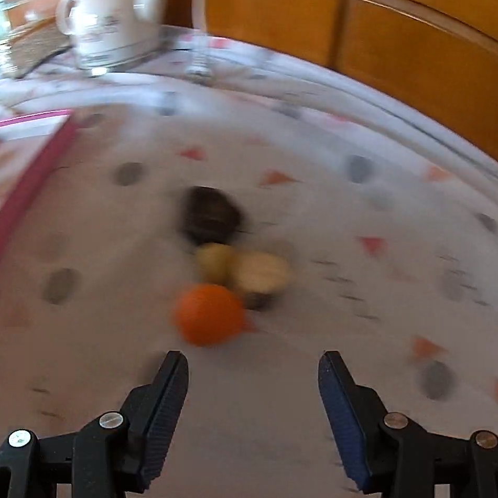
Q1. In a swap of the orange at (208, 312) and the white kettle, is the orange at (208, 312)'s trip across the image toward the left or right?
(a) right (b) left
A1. (b)

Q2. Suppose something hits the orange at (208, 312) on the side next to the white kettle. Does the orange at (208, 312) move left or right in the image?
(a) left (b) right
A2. (b)

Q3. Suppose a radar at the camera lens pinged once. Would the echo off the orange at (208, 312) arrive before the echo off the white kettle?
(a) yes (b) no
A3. (a)

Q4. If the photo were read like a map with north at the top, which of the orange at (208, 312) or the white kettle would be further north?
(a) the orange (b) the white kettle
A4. (b)

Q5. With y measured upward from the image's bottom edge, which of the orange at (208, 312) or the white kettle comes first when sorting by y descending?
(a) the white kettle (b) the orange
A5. (a)

